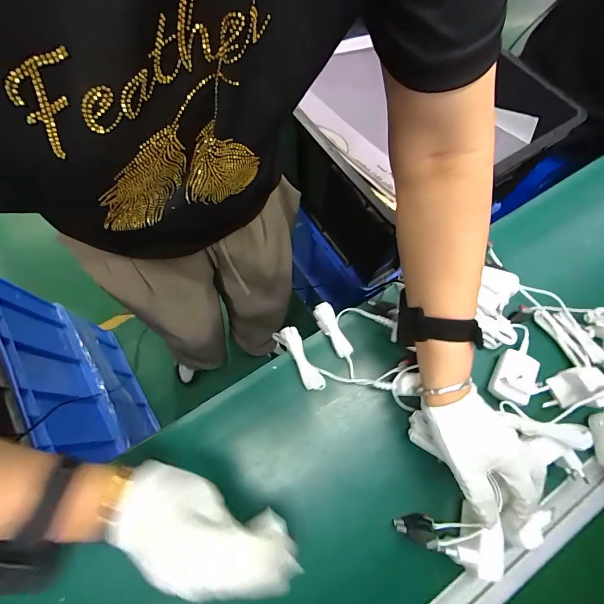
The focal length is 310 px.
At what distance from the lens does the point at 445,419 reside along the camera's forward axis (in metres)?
0.298

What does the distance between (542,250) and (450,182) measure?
1382 mm

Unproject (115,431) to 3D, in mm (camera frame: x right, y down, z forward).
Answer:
(-474, 330, 798)

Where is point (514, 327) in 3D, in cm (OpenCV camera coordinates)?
(27.7, 3.3, 40.9)

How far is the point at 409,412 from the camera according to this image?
14.66 inches

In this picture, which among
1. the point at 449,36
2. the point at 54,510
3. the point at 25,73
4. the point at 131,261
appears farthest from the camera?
the point at 131,261

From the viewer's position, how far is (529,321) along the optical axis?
0.420m

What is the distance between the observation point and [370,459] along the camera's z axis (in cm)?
36.7

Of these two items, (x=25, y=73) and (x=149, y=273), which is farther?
(x=149, y=273)

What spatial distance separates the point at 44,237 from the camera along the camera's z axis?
25.48 inches

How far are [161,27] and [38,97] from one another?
0.066 metres

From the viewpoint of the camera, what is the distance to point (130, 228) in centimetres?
30.0

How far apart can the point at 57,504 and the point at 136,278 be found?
351mm

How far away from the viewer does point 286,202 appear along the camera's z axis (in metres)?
0.535

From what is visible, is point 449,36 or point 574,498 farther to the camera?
point 574,498

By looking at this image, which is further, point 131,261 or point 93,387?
point 93,387

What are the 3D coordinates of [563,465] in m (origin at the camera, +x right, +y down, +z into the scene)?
(0.293, 0.183, 0.352)

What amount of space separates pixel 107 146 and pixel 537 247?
5.108 feet

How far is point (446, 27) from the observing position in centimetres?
18.7

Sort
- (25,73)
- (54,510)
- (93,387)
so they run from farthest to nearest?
(93,387) → (54,510) → (25,73)

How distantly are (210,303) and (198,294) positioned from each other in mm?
78

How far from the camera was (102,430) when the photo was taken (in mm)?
776

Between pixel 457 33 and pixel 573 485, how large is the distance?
45.3 centimetres
